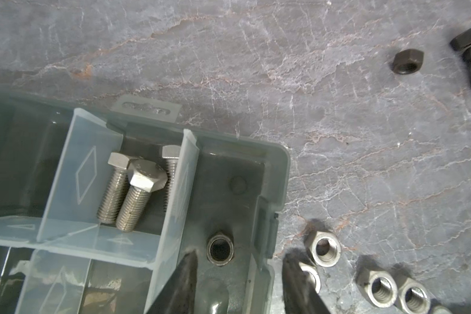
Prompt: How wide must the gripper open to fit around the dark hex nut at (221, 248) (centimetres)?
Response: 2.1 centimetres

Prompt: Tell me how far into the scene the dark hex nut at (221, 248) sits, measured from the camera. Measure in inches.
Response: 6.3 inches

